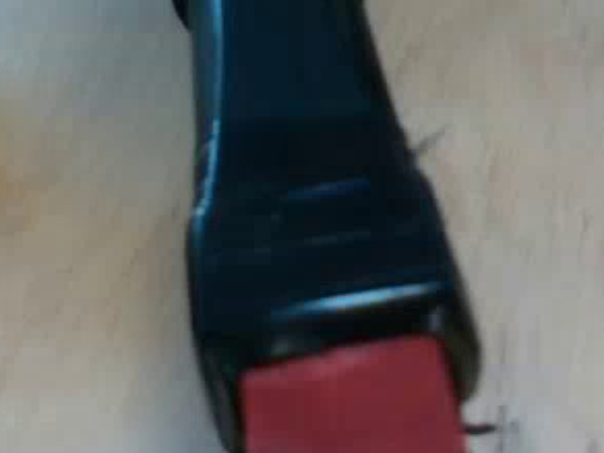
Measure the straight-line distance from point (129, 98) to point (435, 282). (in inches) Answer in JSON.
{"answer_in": 9.6}
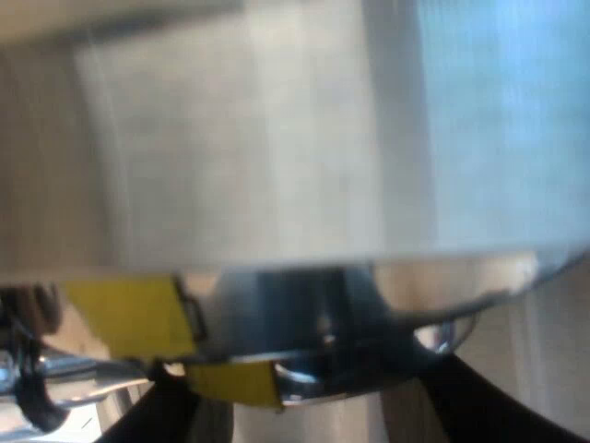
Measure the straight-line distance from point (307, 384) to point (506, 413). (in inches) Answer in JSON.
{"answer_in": 0.8}
